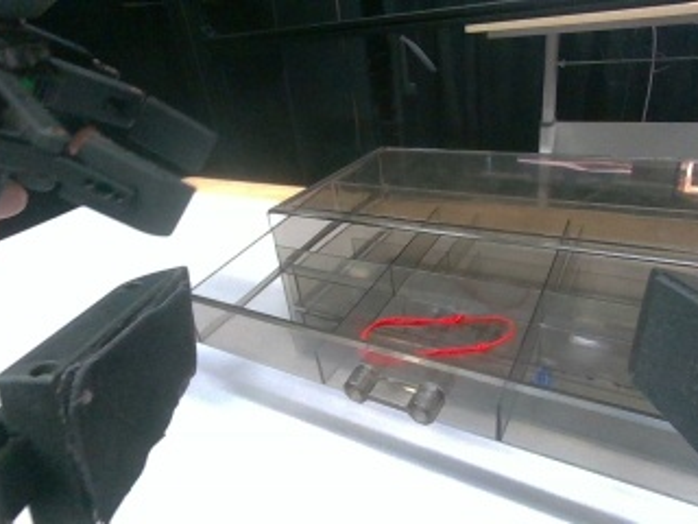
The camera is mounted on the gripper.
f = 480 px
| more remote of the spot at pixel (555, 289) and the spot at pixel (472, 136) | the spot at pixel (472, 136) |
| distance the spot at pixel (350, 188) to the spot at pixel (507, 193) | 10.3cm |
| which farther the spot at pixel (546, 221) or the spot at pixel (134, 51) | the spot at pixel (134, 51) |
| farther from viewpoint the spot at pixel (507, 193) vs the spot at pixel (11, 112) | the spot at pixel (507, 193) |
